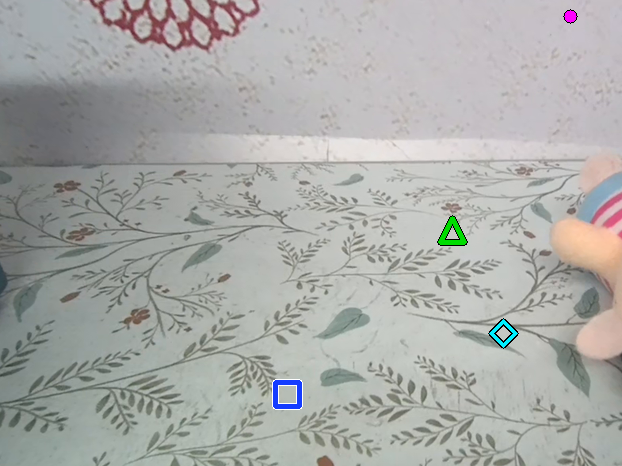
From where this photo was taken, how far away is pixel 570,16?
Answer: Its depth is about 44.9 centimetres.
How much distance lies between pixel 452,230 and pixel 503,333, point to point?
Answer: Somewhere around 10.7 centimetres.
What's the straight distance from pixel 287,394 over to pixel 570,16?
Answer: Estimated: 39.9 centimetres.
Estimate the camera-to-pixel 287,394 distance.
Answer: Pixel 287,394 sits about 27.6 centimetres away.
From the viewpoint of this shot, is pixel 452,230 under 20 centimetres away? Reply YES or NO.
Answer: NO
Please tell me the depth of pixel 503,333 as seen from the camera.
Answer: It's 29.1 centimetres away.
